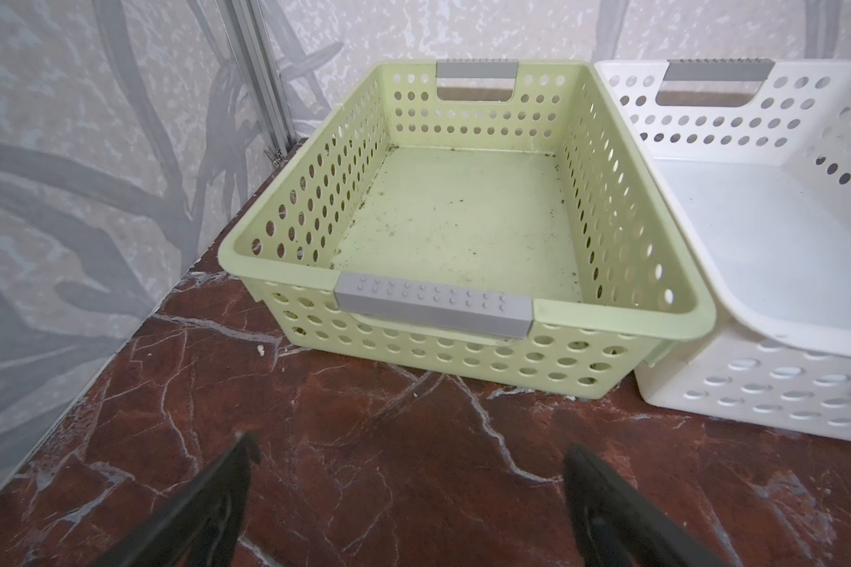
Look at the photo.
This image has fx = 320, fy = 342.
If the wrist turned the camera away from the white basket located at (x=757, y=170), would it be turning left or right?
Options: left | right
left
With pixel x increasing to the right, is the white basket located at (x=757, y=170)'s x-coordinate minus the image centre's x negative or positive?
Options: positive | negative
positive
